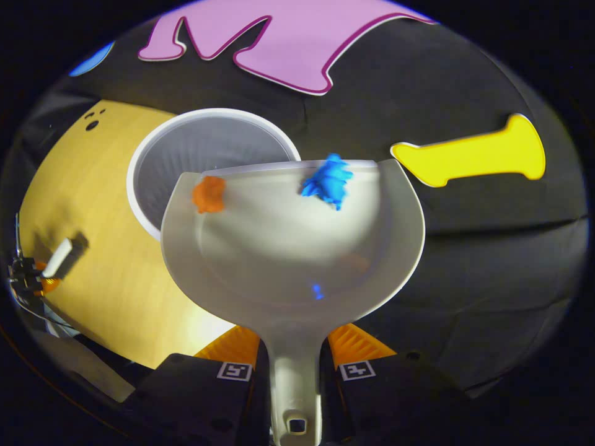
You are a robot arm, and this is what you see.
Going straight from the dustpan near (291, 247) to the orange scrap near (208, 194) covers 9.4 cm.
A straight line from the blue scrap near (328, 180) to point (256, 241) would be 8.5 cm long.
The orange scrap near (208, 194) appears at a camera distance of 16.9 cm.
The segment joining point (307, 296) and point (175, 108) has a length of 52.7 cm.
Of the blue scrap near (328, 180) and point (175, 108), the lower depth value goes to the blue scrap near (328, 180).
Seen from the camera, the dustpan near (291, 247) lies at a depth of 16.3 cm.
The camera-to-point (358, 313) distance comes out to 11.1 cm.
